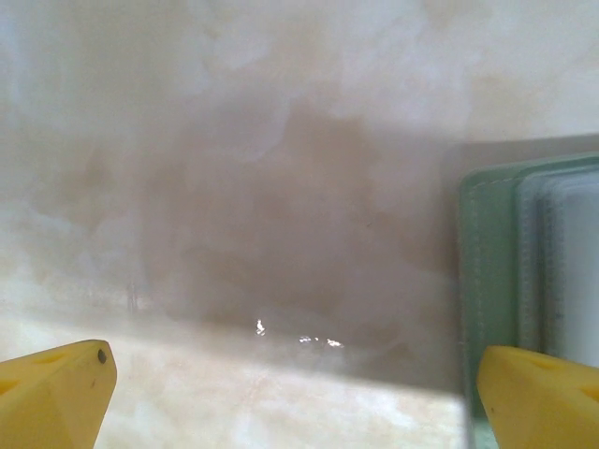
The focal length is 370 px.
how far left right up down to get on the sage-green folding wallet at (489, 268)
[inches]
right: 2 inches, up: 1 inch
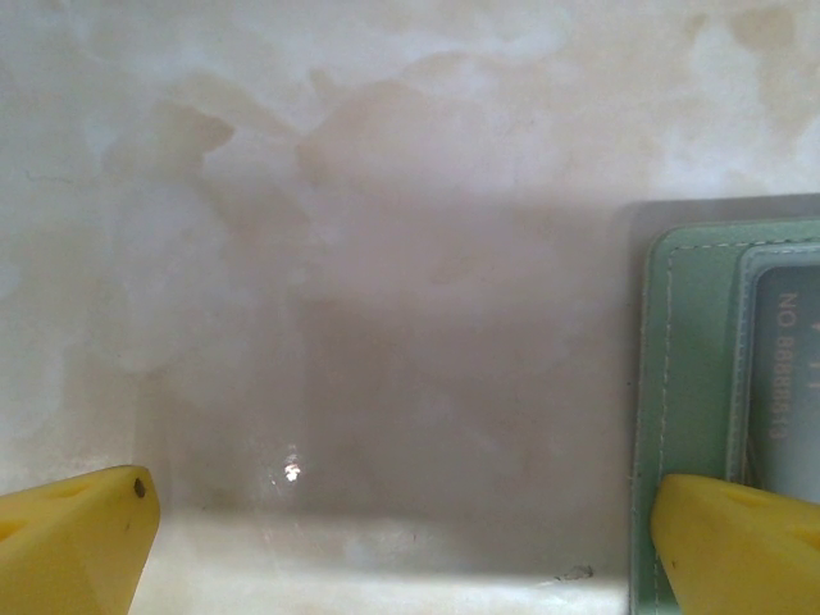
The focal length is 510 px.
how far left right up down to get on the sage-green card holder at (730, 329)
[inches]
right: 2 inches, up: 1 inch
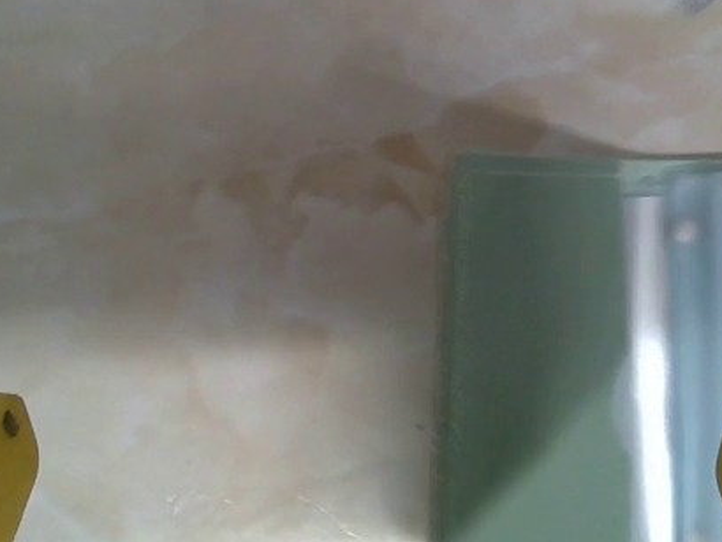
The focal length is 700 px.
how far left right up down to get on the green cover at (532, 520)
[inches]
right: 1 inch, down: 3 inches
